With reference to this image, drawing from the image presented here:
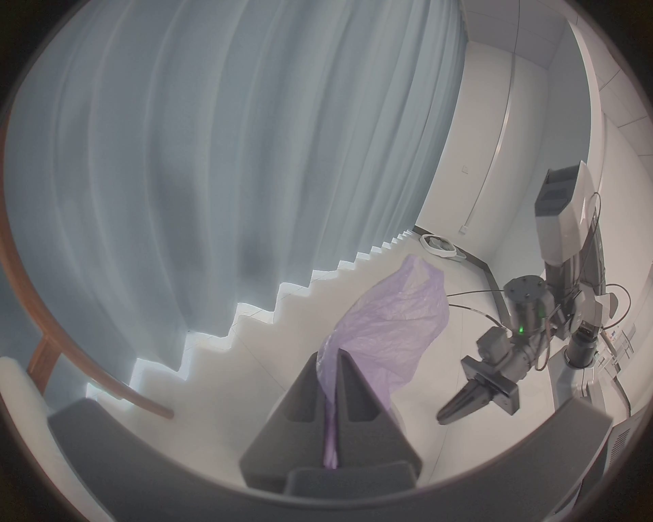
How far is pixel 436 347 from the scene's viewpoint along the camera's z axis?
0.67 metres

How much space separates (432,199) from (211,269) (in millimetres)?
2187

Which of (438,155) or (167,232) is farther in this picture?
(438,155)

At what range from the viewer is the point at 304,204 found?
586 mm

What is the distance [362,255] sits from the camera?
1.24 m

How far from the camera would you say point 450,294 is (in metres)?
1.06

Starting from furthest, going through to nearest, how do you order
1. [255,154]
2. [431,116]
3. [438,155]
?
[438,155] → [431,116] → [255,154]

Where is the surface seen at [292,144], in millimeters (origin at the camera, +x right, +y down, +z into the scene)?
(-79, -275, 364)

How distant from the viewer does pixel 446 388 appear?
501 millimetres

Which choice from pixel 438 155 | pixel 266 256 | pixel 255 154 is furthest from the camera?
pixel 438 155

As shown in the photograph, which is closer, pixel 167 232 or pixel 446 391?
pixel 167 232

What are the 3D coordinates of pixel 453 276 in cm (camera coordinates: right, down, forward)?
(109.7, 12.9, 132.5)

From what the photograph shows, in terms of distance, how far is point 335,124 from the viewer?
45.9 cm

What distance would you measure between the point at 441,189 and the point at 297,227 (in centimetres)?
189.4

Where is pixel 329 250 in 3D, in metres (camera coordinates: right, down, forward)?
(0.012, -0.052, 0.837)

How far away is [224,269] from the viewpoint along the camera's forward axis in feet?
1.43

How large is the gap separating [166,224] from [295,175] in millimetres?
307

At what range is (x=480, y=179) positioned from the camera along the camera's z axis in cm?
144.2

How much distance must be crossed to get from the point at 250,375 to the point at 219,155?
578 millimetres

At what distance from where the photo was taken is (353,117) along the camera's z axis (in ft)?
1.49

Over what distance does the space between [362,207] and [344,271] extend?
0.38 m

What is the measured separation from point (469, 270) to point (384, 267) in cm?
115.8

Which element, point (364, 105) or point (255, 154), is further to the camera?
point (364, 105)
